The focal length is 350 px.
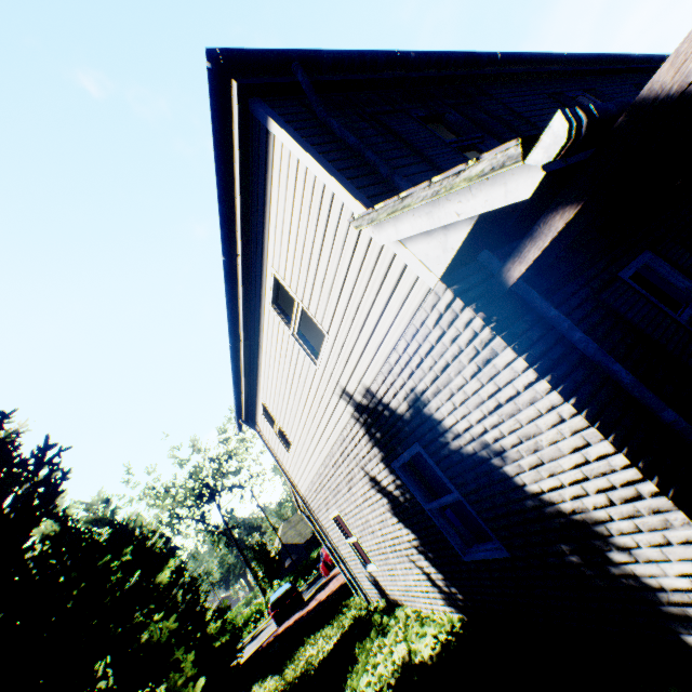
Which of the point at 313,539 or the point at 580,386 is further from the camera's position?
the point at 313,539

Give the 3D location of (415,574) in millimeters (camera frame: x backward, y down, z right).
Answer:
(-6379, 4216, 1286)

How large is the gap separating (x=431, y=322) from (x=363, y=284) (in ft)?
3.21

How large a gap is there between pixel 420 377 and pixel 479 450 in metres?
0.96

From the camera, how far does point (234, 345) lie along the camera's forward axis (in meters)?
8.02

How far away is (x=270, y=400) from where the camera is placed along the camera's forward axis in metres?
9.02

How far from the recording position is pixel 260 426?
11.4 metres

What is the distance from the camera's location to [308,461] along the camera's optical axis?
341 inches

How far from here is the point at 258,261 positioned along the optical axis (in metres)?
5.91

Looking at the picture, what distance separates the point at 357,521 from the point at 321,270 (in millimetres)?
5877

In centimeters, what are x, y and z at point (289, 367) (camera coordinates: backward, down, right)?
(-693, 42, -114)

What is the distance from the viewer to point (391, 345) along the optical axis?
13.2 feet

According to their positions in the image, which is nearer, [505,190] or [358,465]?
[505,190]

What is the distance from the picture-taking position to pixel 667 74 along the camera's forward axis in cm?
176

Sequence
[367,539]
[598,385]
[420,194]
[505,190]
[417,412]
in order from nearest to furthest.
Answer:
[505,190] → [420,194] → [598,385] → [417,412] → [367,539]

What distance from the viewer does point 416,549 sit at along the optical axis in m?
5.88

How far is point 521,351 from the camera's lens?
282 centimetres

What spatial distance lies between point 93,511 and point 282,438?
1346 centimetres

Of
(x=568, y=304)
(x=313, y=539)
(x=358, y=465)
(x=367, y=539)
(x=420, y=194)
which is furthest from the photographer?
(x=313, y=539)

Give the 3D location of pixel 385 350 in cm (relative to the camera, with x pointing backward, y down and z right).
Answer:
(-416, 6, 47)

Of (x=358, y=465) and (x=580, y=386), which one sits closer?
(x=580, y=386)

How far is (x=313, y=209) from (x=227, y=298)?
10.9 feet

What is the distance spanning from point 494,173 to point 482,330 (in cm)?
126
